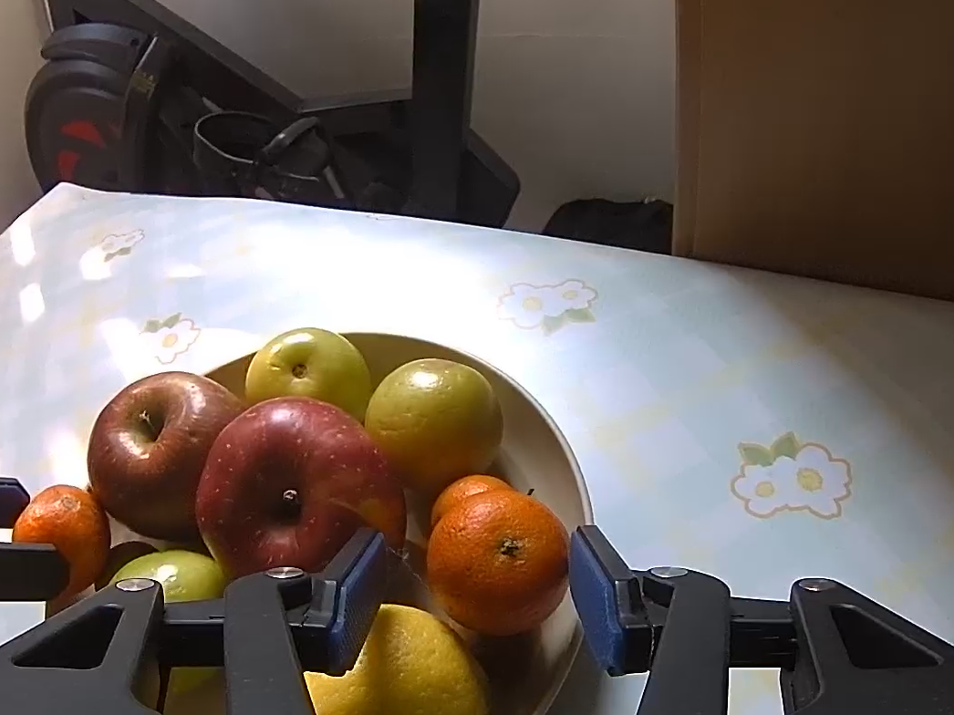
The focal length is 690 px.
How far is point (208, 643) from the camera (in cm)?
8.7
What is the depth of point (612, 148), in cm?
98.1
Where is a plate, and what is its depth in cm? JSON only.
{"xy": [526, 668], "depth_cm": 18.2}
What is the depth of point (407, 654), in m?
0.153
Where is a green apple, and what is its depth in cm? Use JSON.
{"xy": [314, 364], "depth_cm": 24.4}
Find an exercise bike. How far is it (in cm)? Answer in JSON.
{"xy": [136, 100], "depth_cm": 77.2}
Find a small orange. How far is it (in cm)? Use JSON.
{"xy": [501, 549], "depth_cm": 16.2}
